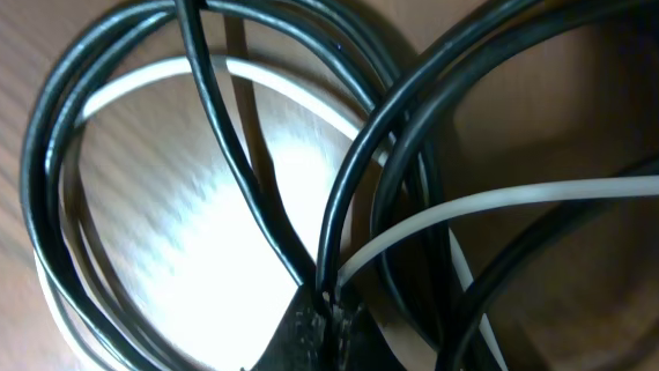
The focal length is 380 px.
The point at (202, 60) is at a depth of 8 centimeters.
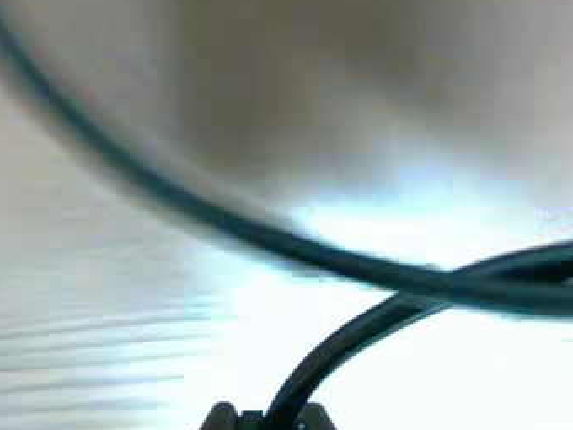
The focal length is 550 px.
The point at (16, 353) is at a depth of 15 centimeters.
